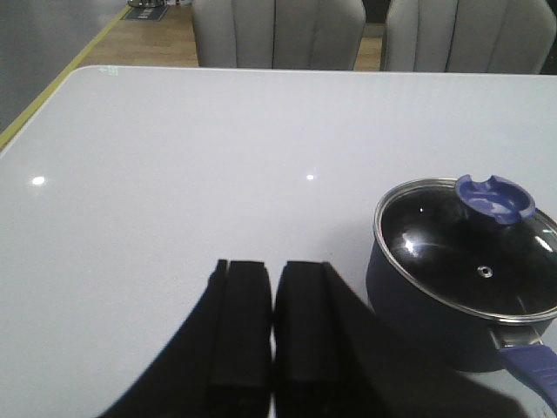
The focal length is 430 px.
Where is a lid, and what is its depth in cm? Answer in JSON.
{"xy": [488, 272], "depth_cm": 33.2}
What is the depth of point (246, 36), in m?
1.250
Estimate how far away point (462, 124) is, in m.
0.719
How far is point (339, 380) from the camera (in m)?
0.080
